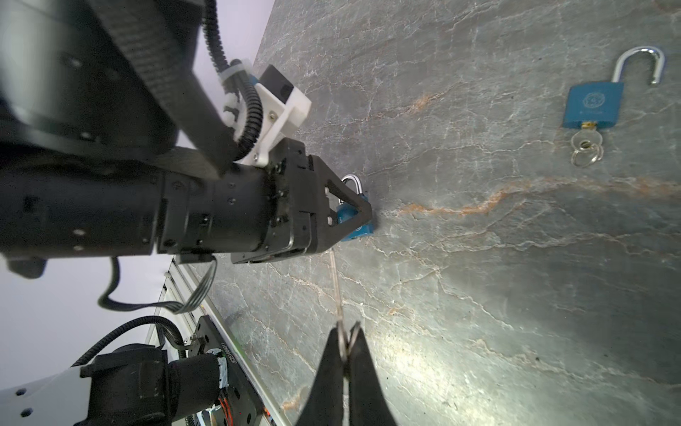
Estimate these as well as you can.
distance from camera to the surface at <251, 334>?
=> Roughly 32.7 cm.
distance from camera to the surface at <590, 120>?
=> Roughly 15.0 cm.
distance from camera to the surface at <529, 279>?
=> Roughly 16.0 cm.
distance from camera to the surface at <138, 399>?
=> Roughly 23.7 cm.
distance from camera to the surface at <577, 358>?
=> Roughly 13.9 cm.
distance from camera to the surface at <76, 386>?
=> Roughly 22.3 cm.
